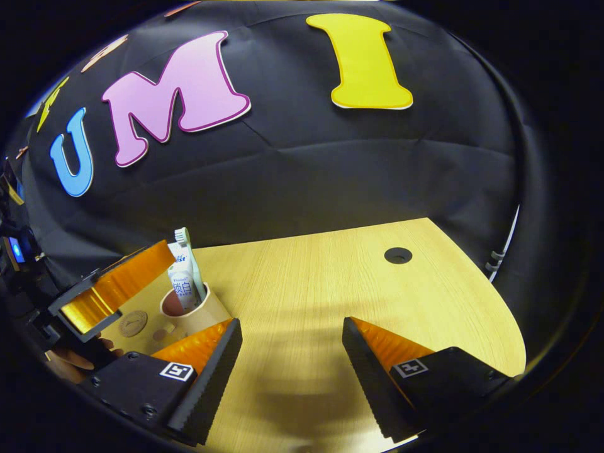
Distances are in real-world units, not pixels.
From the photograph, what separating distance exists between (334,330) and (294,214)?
0.987ft

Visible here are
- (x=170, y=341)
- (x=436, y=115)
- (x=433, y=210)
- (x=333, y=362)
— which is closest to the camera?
(x=333, y=362)

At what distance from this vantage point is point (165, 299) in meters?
0.207

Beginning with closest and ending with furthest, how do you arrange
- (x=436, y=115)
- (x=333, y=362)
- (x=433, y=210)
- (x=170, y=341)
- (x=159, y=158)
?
(x=333, y=362) → (x=170, y=341) → (x=436, y=115) → (x=159, y=158) → (x=433, y=210)

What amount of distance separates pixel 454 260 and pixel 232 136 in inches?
18.87

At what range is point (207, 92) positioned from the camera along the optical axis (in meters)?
0.272

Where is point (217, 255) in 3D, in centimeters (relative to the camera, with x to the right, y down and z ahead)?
(-21.5, 8.2, 47.7)

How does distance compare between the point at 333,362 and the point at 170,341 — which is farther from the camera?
the point at 170,341

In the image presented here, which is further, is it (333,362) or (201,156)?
(201,156)

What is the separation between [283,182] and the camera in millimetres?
405

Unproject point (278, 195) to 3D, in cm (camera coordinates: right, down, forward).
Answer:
(-5.0, -7.6, 42.4)

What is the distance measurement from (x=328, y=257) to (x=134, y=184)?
51.0 cm

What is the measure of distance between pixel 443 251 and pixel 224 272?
0.440 meters

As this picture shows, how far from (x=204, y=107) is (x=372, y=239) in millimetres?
450

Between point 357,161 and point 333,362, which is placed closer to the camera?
point 333,362

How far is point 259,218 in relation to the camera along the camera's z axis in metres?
0.461

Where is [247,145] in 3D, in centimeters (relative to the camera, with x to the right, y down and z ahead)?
(-10.3, -18.0, 35.2)

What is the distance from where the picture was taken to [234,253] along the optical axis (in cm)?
46.8

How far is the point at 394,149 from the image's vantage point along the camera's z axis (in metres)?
0.354

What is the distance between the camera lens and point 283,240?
47.5cm

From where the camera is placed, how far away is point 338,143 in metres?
0.357

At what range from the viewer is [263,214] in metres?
0.455

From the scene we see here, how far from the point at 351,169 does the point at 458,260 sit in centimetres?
28.6
